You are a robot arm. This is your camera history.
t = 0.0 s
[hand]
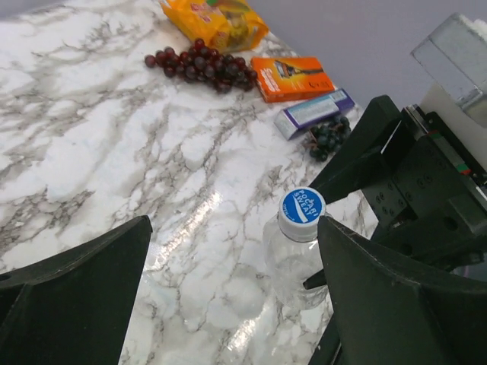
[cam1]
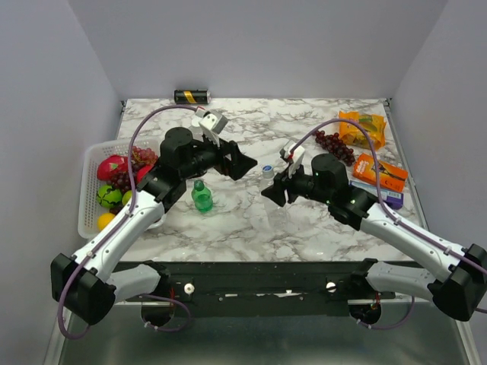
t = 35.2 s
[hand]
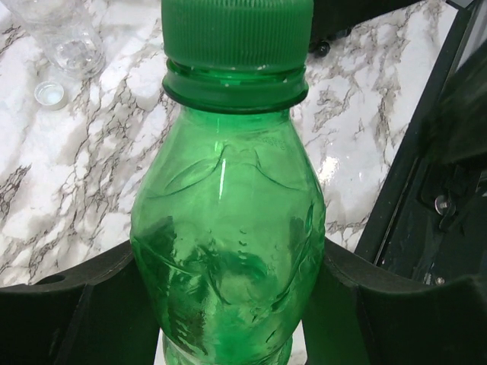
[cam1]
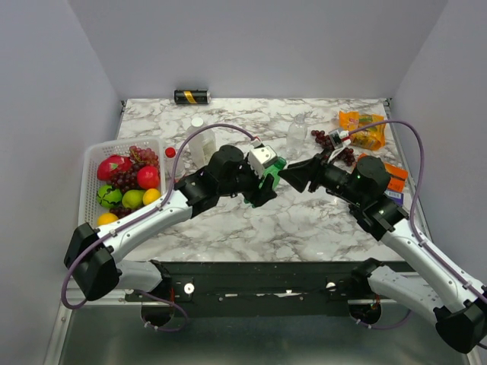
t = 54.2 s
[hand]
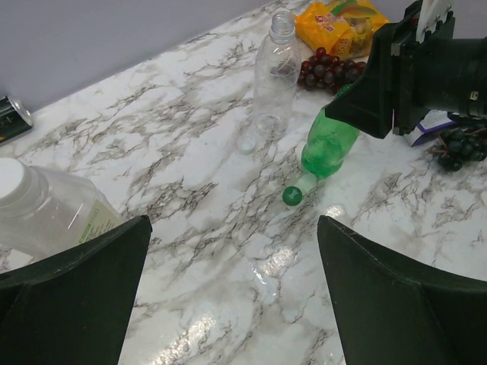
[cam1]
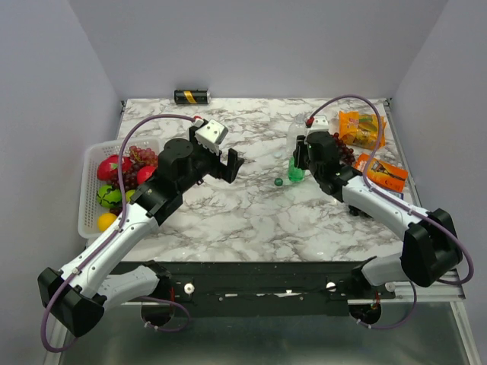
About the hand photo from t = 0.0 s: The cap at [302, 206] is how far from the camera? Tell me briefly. Approximately 189 millimeters.
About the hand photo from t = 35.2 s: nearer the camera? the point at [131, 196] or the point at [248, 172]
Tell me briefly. Looks like the point at [248, 172].
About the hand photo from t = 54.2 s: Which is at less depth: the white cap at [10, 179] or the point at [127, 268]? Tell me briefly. The point at [127, 268], I think.
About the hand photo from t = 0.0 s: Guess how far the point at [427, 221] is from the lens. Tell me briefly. Maybe 164 millimeters.
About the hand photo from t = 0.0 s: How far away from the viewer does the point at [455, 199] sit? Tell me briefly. Maybe 150 millimeters.
